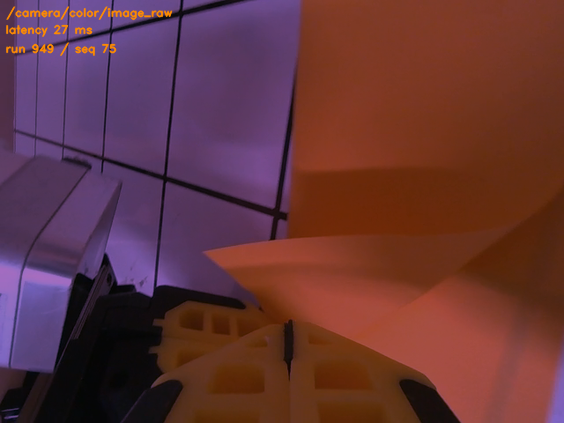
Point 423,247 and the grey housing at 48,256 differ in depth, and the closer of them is the grey housing at 48,256.
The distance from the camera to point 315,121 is 0.146 metres.
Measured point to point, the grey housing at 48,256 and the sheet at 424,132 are 0.114 metres apart.
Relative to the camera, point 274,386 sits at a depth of 0.062 metres.
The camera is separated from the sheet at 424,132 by 0.116 metres.
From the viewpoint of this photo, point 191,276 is 0.210 metres away.
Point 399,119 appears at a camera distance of 0.122 metres.
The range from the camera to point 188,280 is 0.213 metres.
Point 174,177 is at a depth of 0.218 metres.
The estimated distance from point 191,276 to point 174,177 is 0.062 metres.
